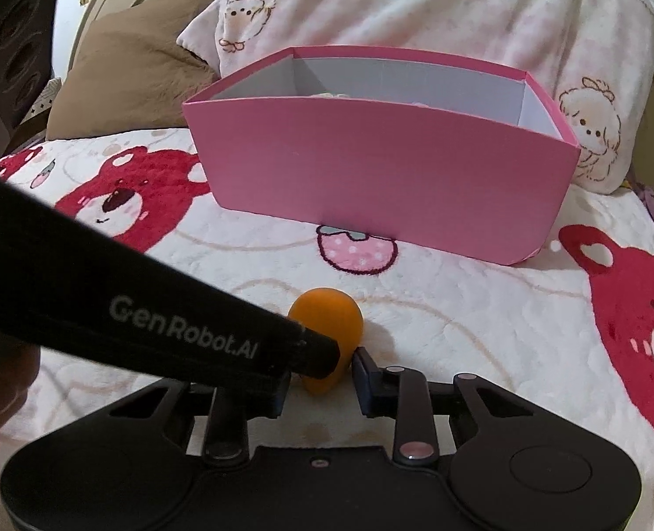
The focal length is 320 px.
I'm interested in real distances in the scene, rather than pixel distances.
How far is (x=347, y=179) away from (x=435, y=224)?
6.8cm

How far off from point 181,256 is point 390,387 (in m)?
0.200

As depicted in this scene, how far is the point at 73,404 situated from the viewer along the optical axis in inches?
5.35

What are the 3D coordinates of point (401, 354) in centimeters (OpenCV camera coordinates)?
(4.1, 4.8, 17.1)

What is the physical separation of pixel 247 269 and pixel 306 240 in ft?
0.164

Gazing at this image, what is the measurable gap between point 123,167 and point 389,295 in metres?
0.383

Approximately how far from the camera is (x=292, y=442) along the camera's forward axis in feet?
0.445

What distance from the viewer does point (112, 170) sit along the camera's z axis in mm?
363

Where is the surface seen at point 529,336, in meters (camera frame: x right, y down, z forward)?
(0.125, 0.042, 0.171)

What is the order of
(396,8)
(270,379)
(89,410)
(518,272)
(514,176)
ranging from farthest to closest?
1. (396,8)
2. (518,272)
3. (514,176)
4. (89,410)
5. (270,379)

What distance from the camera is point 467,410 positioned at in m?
0.072

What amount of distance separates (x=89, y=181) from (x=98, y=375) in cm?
32.6

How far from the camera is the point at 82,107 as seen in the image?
0.477 meters

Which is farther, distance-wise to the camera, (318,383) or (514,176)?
(514,176)

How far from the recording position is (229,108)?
207mm

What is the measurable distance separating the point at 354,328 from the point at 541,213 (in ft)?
0.472

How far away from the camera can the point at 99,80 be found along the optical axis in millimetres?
455

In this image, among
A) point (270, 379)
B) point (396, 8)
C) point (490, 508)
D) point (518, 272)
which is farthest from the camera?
point (396, 8)

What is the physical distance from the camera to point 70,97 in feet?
1.606

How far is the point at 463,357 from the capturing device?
0.167 meters

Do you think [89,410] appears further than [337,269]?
No

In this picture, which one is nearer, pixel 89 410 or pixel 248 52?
pixel 89 410

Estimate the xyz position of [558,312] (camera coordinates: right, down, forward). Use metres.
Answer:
(0.157, 0.030, 0.180)
